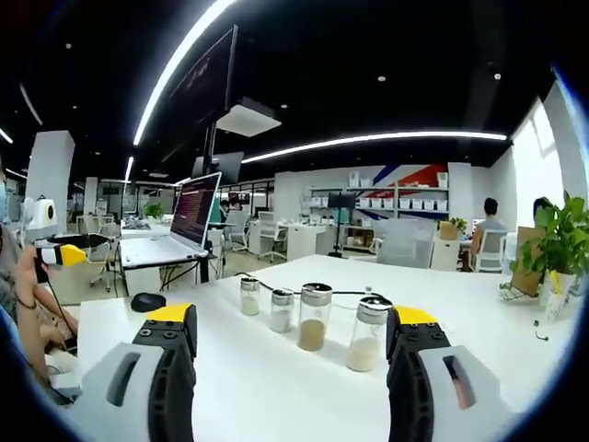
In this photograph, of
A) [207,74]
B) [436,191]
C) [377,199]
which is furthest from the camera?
[377,199]

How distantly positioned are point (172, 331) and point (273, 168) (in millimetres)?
5698

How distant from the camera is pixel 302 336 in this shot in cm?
30.3

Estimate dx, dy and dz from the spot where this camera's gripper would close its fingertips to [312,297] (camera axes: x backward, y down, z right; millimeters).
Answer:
(-168, 70, 21)

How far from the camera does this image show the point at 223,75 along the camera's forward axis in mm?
392

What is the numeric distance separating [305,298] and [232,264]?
121.86 inches

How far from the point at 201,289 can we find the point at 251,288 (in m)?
0.234

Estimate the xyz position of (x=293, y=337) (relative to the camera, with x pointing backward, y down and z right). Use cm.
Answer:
(-34.1, 23.7, 0.1)

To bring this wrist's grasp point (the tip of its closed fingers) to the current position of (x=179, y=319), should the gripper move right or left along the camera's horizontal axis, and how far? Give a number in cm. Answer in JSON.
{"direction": "left", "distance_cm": 7.3}

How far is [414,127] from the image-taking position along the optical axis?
9.328 feet

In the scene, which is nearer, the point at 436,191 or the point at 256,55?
the point at 256,55

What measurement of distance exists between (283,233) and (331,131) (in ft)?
7.492

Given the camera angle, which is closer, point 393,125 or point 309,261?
point 309,261

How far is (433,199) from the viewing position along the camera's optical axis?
148.06 inches

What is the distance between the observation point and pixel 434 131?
2.428 meters

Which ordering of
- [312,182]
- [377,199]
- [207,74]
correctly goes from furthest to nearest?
[312,182]
[377,199]
[207,74]

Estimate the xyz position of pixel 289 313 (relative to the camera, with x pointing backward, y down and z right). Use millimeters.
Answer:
(-360, 188, -7)

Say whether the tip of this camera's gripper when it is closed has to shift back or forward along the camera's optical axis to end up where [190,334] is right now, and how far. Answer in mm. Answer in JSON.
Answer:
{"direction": "back", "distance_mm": 44}

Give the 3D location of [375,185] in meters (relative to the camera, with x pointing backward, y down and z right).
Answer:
(-4.857, -0.937, 2.247)

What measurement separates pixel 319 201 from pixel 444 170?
352.6 cm

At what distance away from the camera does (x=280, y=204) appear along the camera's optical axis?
5.529m

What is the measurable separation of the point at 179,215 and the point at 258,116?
8.423 ft

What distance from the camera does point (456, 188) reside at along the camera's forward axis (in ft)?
11.043

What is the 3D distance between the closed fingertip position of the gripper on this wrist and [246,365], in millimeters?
234

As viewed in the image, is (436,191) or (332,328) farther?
(436,191)

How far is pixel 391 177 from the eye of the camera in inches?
181.68

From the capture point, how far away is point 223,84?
0.393 metres
